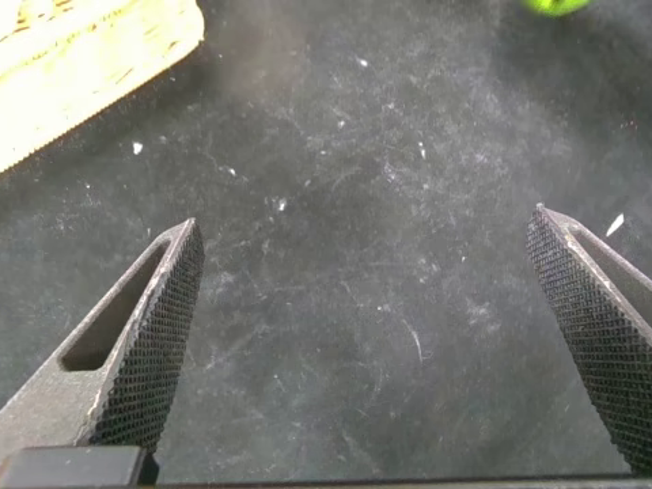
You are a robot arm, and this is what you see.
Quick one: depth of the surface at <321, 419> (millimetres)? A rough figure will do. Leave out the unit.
238
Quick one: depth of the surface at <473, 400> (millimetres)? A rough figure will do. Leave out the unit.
255
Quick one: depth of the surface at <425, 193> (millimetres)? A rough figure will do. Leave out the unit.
284
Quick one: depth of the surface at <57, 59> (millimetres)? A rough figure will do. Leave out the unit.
210
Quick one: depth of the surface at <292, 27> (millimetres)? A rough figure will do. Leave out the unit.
296
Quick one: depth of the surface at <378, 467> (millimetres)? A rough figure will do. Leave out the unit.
237
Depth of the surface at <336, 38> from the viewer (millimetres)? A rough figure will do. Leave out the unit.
301
